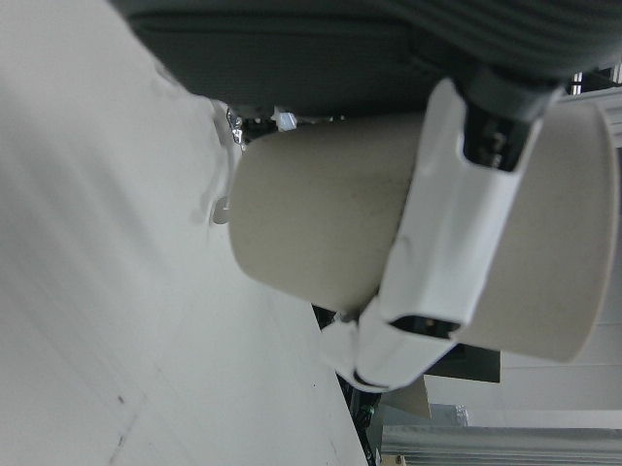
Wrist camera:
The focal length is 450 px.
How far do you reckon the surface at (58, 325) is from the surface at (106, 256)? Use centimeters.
around 6.2 cm

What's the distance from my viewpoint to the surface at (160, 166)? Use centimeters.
around 40.5 cm

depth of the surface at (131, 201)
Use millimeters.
around 362 mm

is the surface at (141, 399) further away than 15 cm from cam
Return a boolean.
true

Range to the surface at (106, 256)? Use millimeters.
around 329 mm

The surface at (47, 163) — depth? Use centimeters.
around 28.8 cm

